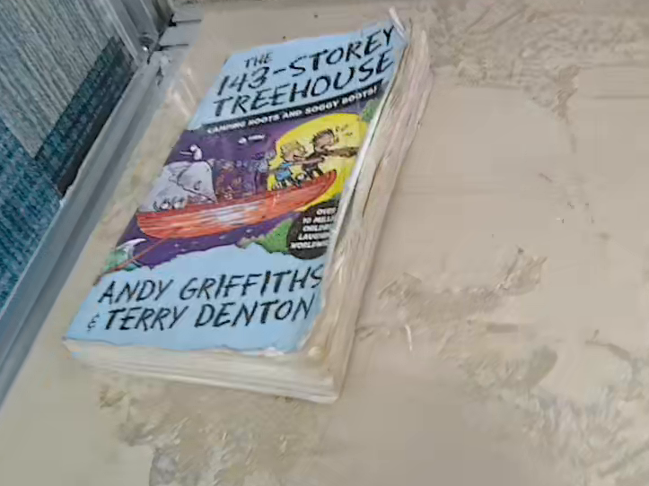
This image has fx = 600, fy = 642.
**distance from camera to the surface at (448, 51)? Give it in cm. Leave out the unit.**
36.7

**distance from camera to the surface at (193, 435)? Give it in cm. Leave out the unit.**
25.7

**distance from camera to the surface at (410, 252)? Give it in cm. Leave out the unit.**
28.3

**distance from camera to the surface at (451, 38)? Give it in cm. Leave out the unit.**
37.5

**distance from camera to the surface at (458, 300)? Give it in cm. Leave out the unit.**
25.9

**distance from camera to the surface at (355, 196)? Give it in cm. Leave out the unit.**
26.6

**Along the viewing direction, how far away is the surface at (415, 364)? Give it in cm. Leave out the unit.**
24.7

